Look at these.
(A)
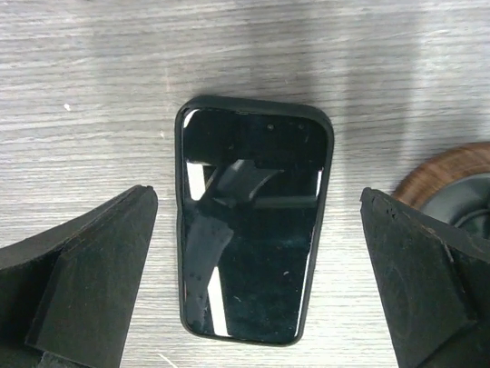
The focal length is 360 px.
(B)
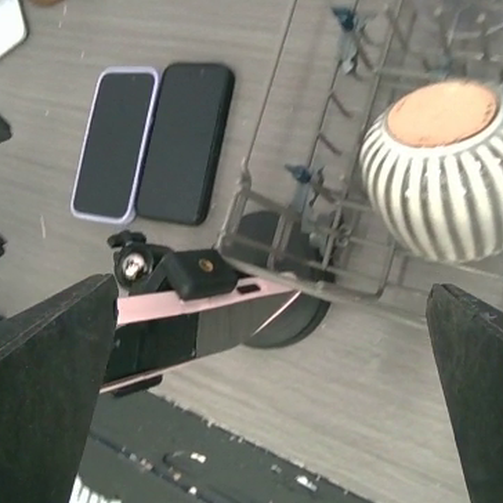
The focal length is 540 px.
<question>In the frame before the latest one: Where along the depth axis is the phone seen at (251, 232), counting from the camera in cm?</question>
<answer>approx. 18.7 cm</answer>
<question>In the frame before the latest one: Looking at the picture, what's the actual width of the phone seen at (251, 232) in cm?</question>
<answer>approx. 7.5 cm</answer>
